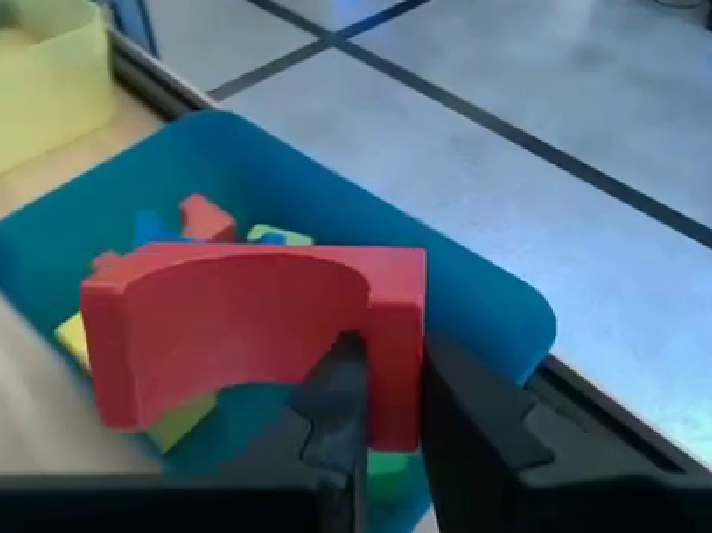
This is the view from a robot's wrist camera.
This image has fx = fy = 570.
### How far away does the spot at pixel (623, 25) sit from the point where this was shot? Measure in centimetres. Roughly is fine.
The camera is separated from the spot at pixel (623, 25) by 228 cm.

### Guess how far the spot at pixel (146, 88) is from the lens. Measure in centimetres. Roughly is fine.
The distance between the lens and the spot at pixel (146, 88) is 36 cm.

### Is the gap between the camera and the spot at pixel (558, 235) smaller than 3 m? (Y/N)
Y.

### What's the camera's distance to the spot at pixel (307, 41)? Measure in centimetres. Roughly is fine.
The spot at pixel (307, 41) sits 210 cm from the camera.

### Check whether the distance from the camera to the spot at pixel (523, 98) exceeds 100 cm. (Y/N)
Y.

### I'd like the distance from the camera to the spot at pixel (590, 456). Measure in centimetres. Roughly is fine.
Measured from the camera, the spot at pixel (590, 456) is 6 cm away.

